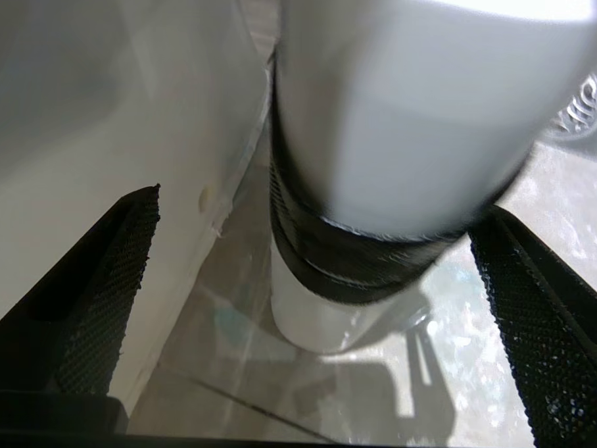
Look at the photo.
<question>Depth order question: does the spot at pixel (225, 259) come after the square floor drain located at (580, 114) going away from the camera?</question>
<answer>No</answer>
